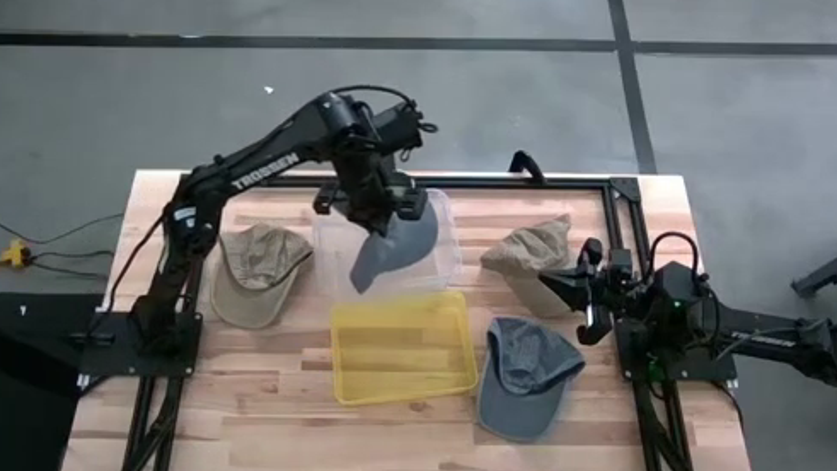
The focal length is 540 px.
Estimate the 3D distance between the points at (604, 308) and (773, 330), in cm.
27.2
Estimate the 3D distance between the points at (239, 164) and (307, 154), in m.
0.09
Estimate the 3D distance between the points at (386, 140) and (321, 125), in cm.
10.5
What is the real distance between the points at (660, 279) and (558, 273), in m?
0.15
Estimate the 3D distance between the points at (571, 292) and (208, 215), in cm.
56.0
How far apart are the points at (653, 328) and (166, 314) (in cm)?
81.8
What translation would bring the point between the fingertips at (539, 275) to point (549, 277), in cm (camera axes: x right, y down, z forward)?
1.4, 0.3, -0.9
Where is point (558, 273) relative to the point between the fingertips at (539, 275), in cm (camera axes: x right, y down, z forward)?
2.9, -0.3, -0.4
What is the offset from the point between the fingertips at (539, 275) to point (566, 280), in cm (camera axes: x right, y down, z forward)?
4.0, 0.8, -1.4
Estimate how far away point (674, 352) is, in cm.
91.7
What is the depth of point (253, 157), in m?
0.70
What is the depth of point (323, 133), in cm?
68.3
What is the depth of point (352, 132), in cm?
69.8
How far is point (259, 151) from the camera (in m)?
0.70
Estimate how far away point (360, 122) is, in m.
0.74
